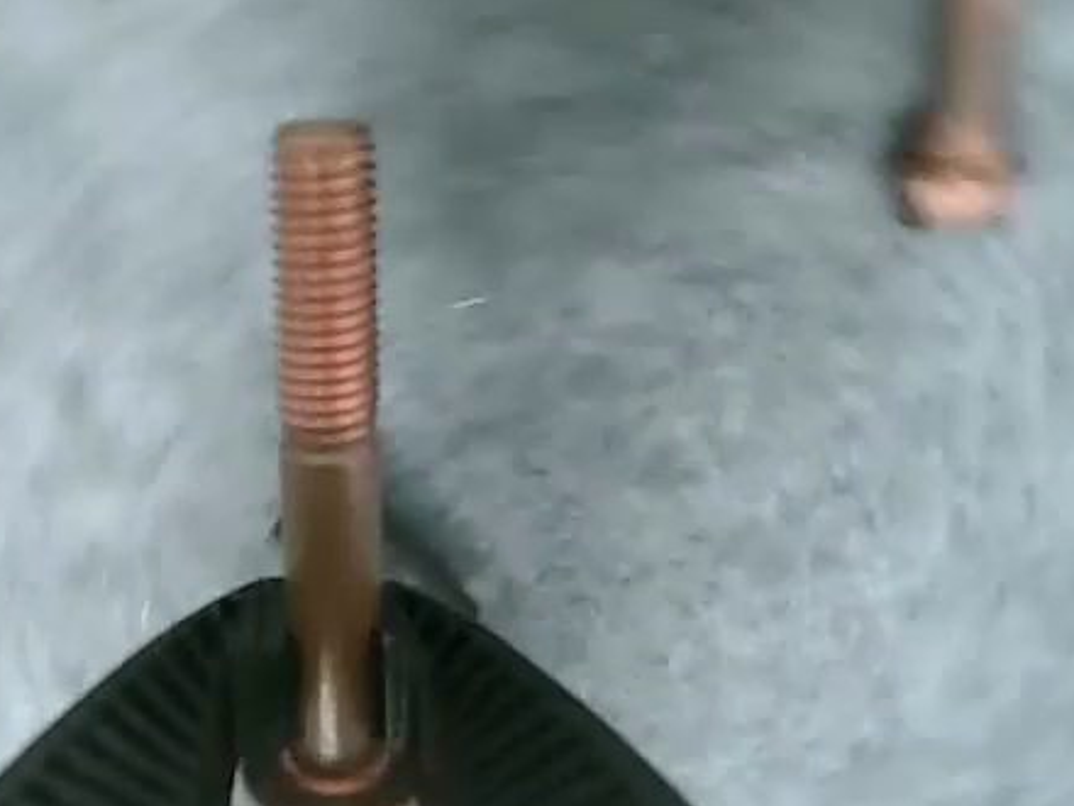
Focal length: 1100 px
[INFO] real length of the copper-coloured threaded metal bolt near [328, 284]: 7 cm
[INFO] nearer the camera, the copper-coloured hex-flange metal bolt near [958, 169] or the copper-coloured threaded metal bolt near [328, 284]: the copper-coloured threaded metal bolt
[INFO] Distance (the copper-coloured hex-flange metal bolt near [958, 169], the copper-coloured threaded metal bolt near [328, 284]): 10 cm
